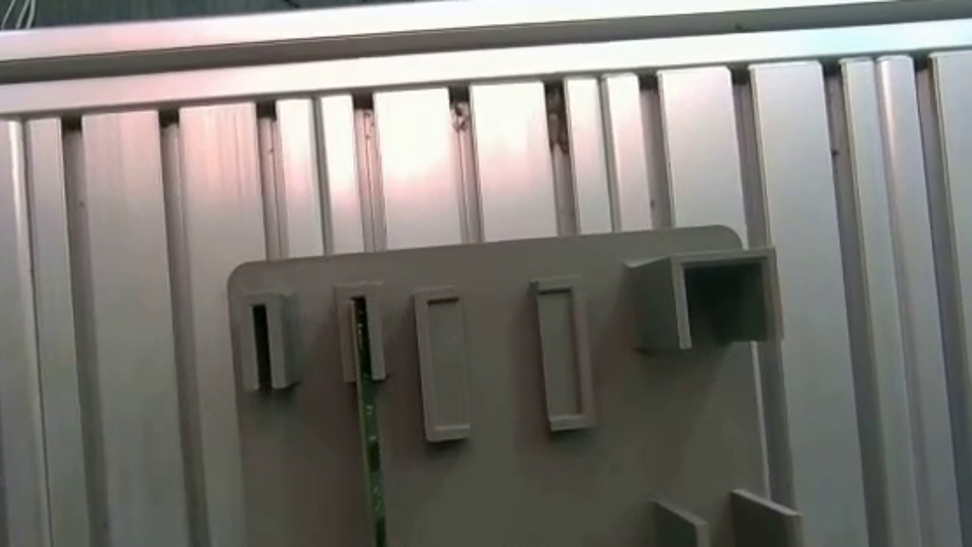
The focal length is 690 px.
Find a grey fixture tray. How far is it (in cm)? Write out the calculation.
Pixel: (589, 485)
Opposite edges: (246, 504), (763, 461)
Size in pixels = sqrt((763 - 246)**2 + (504 - 461)**2) = 519 px
Actual size ~ 20.6 cm
Depth = focal length * actual size / size in pixels = 690 * 20.6 / 519 = 27.4 cm
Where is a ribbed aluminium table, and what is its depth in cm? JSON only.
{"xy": [33, 415], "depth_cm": 27.5}
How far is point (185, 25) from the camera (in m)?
0.281
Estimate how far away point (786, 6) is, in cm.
28.7
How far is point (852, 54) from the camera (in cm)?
28.9
